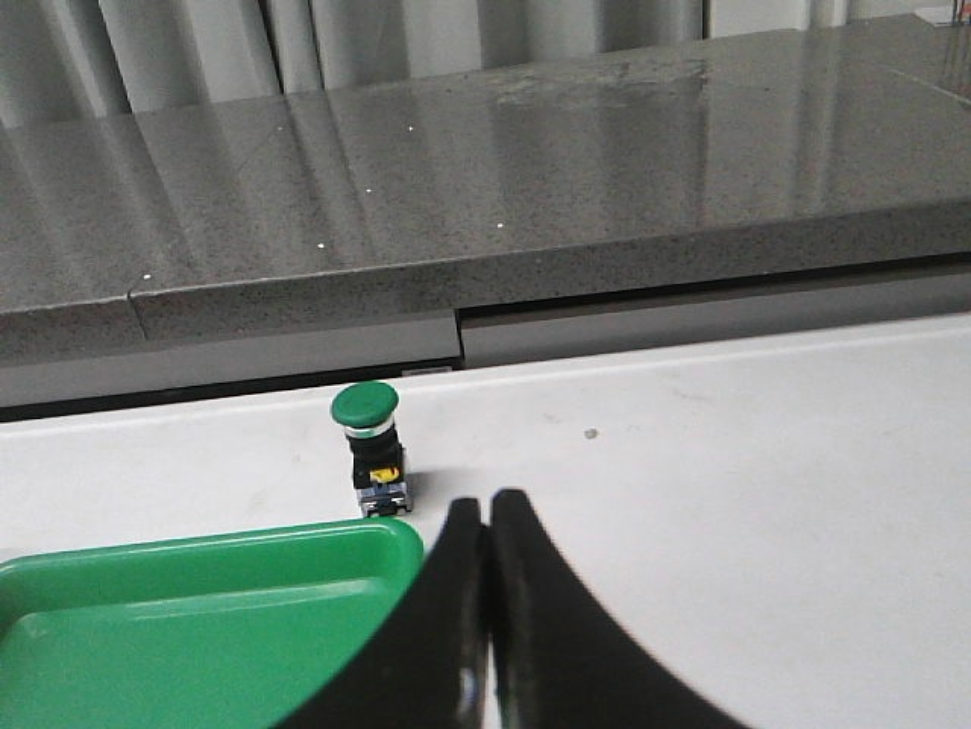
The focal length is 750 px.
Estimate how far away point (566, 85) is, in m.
0.91
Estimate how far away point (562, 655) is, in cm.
7.1
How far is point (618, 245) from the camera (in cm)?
51.7
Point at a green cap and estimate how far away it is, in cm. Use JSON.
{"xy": [366, 403], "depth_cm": 41.9}
